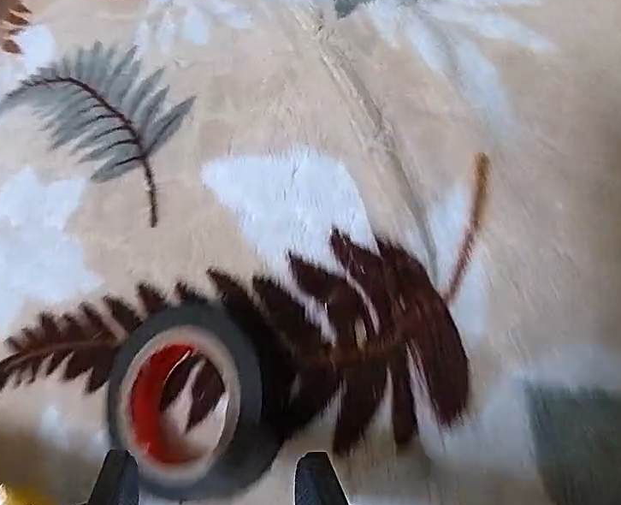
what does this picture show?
a roll of black tape standing on a soft beige fabric with a leaf pattern, with the dark tips of a gripper at the bottom edge.
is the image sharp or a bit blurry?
a bit blurry
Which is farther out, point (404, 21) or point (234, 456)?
point (404, 21)
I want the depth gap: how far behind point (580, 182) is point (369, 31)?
My estimate is 39 mm.
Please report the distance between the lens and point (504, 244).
Depth: 131 mm.
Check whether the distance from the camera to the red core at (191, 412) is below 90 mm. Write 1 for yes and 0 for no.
0
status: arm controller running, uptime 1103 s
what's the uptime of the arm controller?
1103 s
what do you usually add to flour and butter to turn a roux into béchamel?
milk
